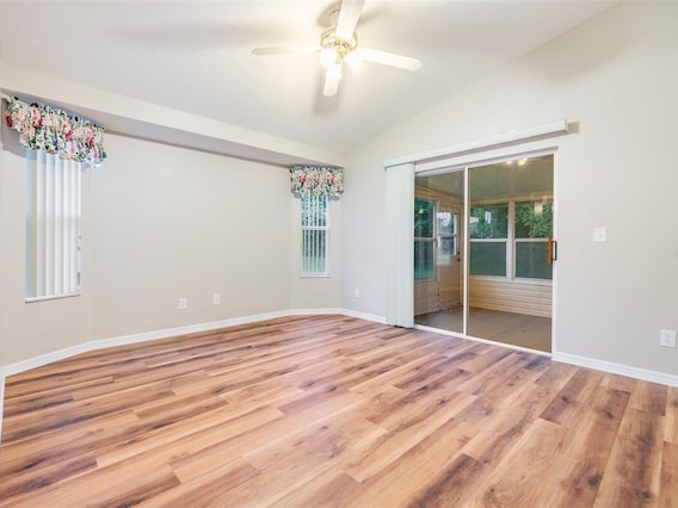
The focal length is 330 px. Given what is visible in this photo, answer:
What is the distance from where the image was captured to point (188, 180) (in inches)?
150

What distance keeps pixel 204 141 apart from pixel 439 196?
3.09 m

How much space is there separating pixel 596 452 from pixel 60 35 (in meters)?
4.22

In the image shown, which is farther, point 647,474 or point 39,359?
point 39,359

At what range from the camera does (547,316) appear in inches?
181

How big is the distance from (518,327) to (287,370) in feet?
10.2

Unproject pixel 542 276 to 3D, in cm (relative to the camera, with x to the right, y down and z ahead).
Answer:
(275, 30, 444)

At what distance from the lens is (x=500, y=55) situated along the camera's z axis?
127 inches

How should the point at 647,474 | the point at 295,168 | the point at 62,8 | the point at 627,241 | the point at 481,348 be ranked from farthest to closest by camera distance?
the point at 295,168, the point at 481,348, the point at 627,241, the point at 62,8, the point at 647,474

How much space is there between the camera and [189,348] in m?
3.27

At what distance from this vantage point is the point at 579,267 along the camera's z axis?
9.72 feet

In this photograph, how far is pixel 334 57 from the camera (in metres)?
2.42

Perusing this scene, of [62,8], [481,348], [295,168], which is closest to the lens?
[62,8]

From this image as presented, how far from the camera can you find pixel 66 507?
1281 mm

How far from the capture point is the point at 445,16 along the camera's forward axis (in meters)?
2.67

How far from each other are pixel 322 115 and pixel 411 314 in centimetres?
267

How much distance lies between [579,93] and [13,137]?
190 inches

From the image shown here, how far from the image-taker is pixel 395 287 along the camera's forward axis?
13.9 ft

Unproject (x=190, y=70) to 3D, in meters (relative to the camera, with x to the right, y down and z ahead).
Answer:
(-1.30, -1.60, 2.83)

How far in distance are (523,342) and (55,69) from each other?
4.96m

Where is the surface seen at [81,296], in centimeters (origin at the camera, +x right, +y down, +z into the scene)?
(-247, 41, 310)

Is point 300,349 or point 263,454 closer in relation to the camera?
point 263,454

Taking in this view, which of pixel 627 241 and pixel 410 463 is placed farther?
pixel 627 241
